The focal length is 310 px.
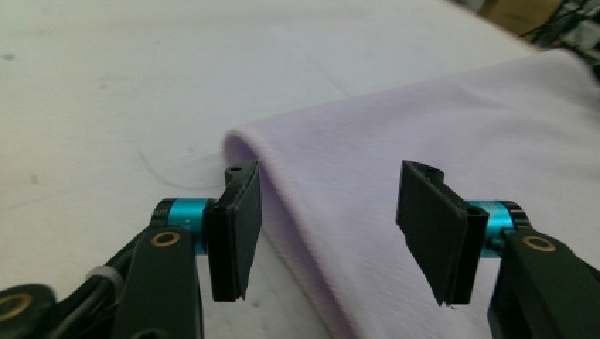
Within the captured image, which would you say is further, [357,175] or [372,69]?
[372,69]

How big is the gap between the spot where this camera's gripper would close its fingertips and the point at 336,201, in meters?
0.043

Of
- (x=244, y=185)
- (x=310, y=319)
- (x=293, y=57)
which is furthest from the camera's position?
(x=293, y=57)

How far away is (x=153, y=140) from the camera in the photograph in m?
0.159

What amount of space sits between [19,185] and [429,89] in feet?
0.844

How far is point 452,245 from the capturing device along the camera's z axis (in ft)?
0.238

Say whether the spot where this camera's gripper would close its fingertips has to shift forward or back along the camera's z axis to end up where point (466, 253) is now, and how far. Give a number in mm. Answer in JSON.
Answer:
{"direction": "back", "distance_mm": 43}

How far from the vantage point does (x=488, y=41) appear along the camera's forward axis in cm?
38.2

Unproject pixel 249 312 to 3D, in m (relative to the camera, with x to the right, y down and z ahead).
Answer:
(-0.019, 0.053, 0.114)

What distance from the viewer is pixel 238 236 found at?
7.4 cm

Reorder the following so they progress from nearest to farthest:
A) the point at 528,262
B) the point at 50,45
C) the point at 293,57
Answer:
the point at 528,262, the point at 50,45, the point at 293,57

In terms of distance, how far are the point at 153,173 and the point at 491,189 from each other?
0.637ft

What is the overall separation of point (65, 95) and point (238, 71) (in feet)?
0.338

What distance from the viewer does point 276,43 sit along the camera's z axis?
0.259 meters

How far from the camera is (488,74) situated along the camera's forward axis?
0.920ft

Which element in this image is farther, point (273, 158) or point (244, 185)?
point (273, 158)

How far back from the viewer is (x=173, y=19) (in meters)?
0.250

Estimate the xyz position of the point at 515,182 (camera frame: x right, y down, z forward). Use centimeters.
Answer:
(14.1, 0.9, 20.0)

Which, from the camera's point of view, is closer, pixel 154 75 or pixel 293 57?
pixel 154 75

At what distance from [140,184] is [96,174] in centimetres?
2.0

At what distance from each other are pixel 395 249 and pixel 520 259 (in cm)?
8.6

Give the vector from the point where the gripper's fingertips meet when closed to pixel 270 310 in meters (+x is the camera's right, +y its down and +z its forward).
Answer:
(-0.021, 0.046, 0.002)

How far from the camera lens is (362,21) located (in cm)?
33.3

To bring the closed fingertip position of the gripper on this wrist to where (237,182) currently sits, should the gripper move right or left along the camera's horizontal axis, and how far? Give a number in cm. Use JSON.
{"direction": "left", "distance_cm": 2.7}

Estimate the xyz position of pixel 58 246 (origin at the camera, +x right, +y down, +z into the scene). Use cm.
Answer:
(-9.1, 2.9, 11.5)

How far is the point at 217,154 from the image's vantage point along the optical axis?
0.162 meters

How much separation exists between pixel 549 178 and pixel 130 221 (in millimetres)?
259
